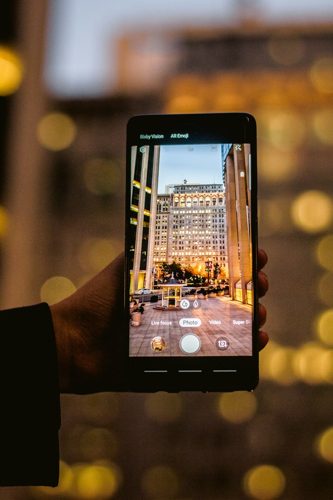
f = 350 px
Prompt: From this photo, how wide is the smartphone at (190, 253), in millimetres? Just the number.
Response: 76

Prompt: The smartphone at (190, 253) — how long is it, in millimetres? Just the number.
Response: 161

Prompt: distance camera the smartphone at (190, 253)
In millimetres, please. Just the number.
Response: 206

